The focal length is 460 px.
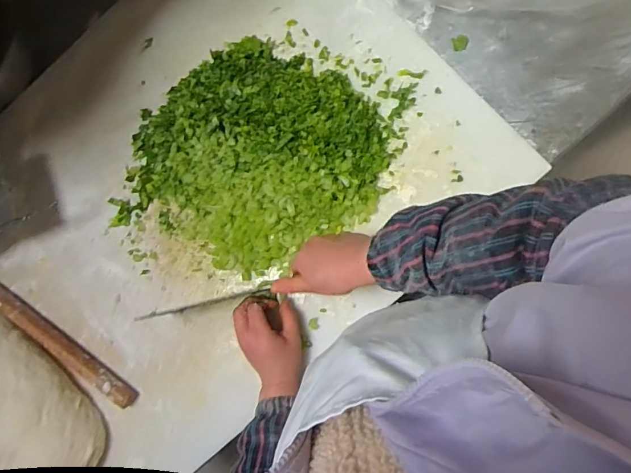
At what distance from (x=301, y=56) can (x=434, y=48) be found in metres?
0.187

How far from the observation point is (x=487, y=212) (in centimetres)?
37.4

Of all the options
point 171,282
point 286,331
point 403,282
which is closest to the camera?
point 403,282

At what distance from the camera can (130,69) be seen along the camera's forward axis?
2.199 feet

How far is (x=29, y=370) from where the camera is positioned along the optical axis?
0.593m

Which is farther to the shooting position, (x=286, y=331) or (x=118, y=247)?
(x=118, y=247)

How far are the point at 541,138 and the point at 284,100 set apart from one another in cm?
35.1

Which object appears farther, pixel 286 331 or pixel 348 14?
pixel 348 14

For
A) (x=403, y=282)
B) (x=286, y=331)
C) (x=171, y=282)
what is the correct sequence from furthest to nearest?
1. (x=171, y=282)
2. (x=286, y=331)
3. (x=403, y=282)

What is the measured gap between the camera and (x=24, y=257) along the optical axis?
0.694 metres

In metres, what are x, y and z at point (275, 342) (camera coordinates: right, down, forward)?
(-0.051, 0.134, 0.578)

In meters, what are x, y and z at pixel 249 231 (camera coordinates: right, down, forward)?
(-0.090, -0.007, 0.627)

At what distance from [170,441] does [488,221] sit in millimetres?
500

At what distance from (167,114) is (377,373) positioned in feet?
1.681

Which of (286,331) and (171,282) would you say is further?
(171,282)

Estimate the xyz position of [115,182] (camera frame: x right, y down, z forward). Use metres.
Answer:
(-0.329, -0.089, 0.744)

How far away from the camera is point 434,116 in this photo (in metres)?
0.622

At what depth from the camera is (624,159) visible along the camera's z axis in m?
1.085

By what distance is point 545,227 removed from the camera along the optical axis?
32.9 cm

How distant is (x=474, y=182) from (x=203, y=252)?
1.252ft

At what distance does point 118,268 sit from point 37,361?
0.156 metres

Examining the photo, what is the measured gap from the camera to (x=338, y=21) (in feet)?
2.171

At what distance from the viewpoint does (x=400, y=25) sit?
2.110 ft
